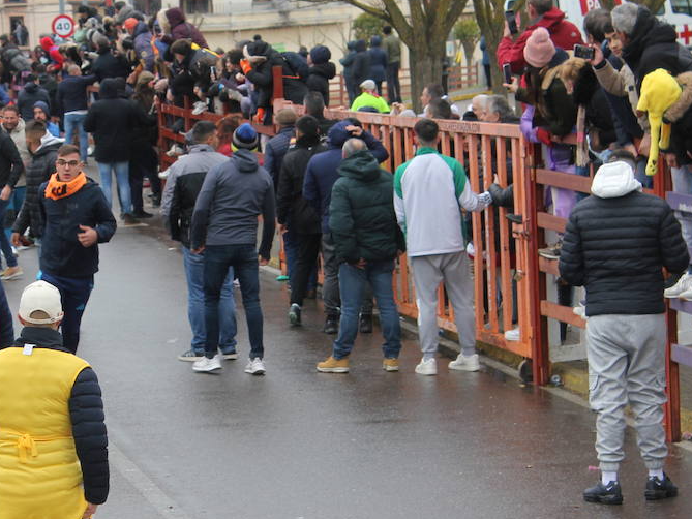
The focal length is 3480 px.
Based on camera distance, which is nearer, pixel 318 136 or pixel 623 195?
pixel 623 195

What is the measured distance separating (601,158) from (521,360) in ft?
15.8

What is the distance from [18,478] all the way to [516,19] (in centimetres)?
1729

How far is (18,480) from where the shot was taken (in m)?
14.5

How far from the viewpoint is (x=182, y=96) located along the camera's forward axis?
4992cm

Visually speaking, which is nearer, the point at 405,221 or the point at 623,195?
the point at 623,195

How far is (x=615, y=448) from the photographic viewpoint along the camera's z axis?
20.9 meters

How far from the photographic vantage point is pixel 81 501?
48.2ft

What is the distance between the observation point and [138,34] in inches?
2057

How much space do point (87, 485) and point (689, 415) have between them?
10.7 meters

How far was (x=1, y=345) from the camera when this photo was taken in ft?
65.8

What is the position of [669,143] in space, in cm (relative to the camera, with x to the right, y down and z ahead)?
(215, -77, 2319)

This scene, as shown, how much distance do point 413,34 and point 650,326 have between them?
187ft

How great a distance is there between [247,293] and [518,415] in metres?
3.59

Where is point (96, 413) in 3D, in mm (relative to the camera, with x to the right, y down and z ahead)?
(-1047, 645, 14564)

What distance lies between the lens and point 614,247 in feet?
69.6

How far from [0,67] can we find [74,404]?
4813 cm

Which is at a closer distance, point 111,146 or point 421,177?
point 421,177

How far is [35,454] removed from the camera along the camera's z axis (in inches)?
572

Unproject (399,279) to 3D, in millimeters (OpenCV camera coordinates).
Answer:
(515, 193, 33311)

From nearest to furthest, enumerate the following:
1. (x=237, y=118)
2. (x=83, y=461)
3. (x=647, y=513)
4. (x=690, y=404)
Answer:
(x=83, y=461) → (x=647, y=513) → (x=690, y=404) → (x=237, y=118)

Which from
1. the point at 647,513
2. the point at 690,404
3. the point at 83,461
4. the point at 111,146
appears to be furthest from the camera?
the point at 111,146

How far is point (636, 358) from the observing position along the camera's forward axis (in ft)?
70.0
